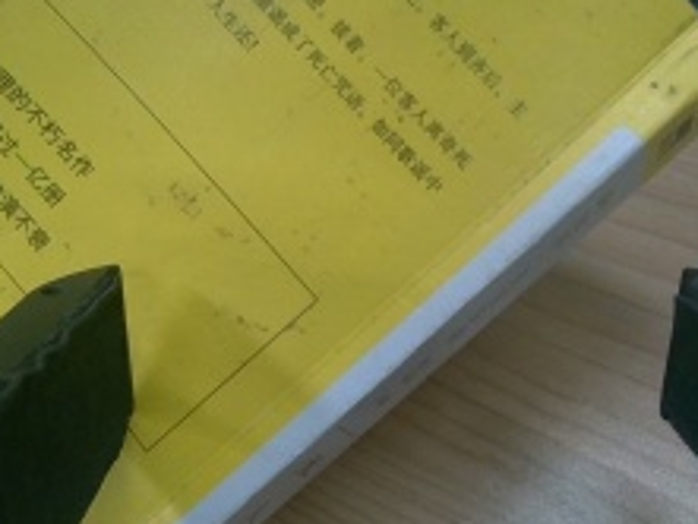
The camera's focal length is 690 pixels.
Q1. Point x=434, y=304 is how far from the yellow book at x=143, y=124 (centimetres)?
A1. 5.4 centimetres

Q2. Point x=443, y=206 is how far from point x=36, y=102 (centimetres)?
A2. 6.6 centimetres

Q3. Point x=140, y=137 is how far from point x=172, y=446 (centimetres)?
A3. 4.9 centimetres

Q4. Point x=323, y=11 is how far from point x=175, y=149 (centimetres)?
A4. 3.2 centimetres

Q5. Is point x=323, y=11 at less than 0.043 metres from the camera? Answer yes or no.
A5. no

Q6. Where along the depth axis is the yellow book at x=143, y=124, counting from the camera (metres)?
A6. 0.108 metres

